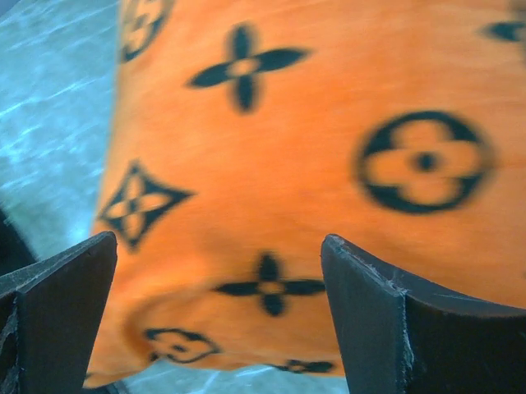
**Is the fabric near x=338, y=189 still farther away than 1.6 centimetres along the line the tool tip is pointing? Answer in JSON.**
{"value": true}

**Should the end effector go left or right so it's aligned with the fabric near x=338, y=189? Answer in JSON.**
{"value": "right"}

